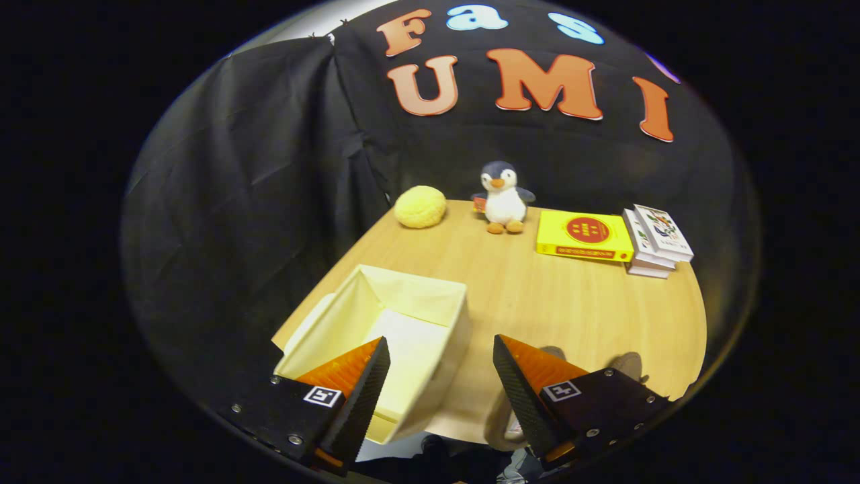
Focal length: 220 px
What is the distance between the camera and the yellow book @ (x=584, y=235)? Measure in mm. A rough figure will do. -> 473
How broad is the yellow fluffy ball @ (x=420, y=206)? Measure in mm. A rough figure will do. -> 169
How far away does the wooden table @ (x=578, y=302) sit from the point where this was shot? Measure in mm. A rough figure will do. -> 384
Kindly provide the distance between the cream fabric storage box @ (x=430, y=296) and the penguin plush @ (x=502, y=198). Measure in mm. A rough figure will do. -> 414
